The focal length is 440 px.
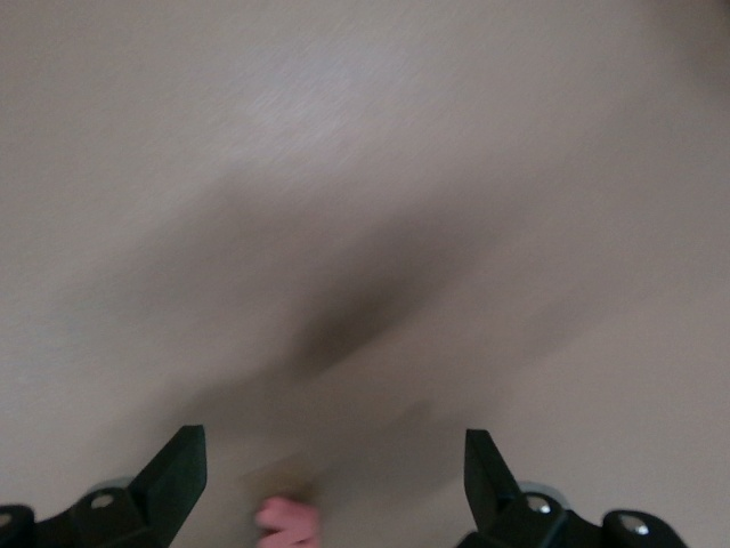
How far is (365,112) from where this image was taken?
0.171m

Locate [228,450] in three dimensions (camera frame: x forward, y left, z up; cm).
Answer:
(18.9, 6.0, -7.5)

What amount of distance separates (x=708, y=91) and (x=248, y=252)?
0.662ft

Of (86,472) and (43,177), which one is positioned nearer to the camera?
(43,177)

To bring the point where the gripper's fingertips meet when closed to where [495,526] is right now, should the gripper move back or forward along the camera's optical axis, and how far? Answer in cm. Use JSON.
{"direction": "back", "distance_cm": 6.8}

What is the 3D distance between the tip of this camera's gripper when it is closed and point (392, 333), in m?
0.047

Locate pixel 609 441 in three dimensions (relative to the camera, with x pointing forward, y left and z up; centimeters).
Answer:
(20.8, -11.5, -7.9)

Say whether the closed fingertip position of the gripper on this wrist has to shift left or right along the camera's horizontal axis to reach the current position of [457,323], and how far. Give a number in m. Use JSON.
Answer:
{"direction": "right", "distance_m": 0.049}

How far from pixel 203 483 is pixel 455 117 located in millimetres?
163

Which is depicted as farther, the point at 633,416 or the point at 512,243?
the point at 633,416

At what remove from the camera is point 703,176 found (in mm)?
189

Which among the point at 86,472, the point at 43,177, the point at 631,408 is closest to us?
the point at 43,177

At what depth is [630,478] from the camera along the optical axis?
8.38 inches

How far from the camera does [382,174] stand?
0.175 metres

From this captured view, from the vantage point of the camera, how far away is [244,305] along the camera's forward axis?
179 mm

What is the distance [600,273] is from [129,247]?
0.643 feet

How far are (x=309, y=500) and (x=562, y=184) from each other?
0.177 m

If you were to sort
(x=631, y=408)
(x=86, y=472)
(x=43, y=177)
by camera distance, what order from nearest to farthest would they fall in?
(x=43, y=177), (x=86, y=472), (x=631, y=408)

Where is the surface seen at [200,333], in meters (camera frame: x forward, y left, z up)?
(0.179, 0.068, -0.024)

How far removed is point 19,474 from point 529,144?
0.250 metres

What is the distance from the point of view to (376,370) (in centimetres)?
19.0

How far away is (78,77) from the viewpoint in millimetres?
159

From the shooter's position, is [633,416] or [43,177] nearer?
[43,177]

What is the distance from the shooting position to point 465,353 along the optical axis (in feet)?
0.631

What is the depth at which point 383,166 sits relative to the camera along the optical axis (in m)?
0.175

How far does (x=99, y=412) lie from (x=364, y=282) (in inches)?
4.79

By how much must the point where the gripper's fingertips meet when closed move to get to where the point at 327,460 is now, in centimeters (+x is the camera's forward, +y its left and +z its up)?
(3.1, 0.7, -2.2)
